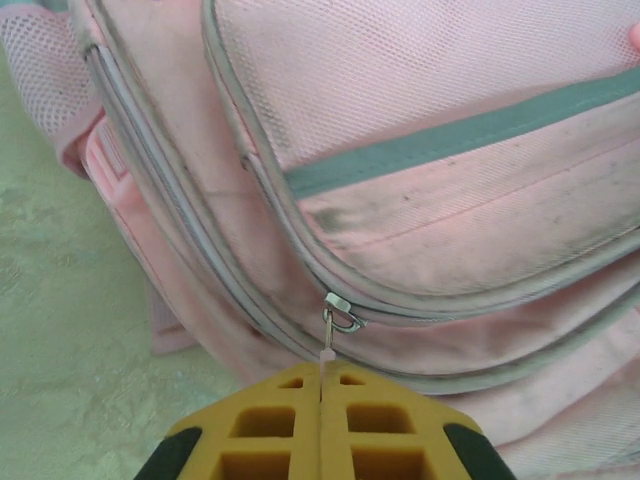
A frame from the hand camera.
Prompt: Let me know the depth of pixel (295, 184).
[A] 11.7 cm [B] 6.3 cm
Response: A

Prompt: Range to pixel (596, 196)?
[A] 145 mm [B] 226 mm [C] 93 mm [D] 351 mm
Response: A

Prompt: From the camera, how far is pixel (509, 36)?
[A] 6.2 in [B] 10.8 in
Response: A

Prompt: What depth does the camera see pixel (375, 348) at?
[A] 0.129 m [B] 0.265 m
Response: A

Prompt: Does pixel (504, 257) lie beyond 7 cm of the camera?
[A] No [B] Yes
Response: B

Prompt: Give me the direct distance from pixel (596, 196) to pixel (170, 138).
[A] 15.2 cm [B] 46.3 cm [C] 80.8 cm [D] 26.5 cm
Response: A

